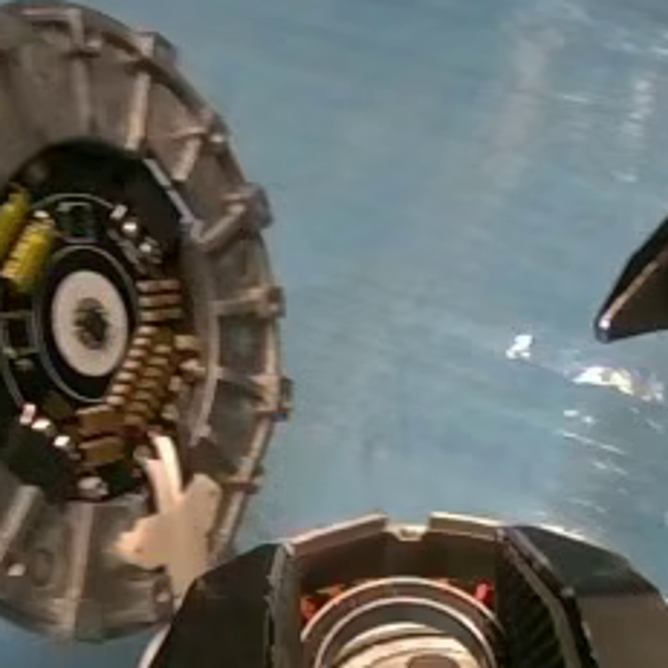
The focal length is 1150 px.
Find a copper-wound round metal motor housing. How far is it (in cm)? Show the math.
Location: (59, 276)
Edge pixels: (40, 0), (87, 637)
Size in the image = √((87 − 40)² + (637 − 0)²) = 639 px
Actual size ≈ 8.9 cm
Distance from the camera = focal length × actual size ÷ size in the image = 1150 × 8.9 ÷ 639 = 16.0 cm
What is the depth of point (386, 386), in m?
0.300
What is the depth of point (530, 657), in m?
0.089
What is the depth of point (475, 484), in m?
0.269
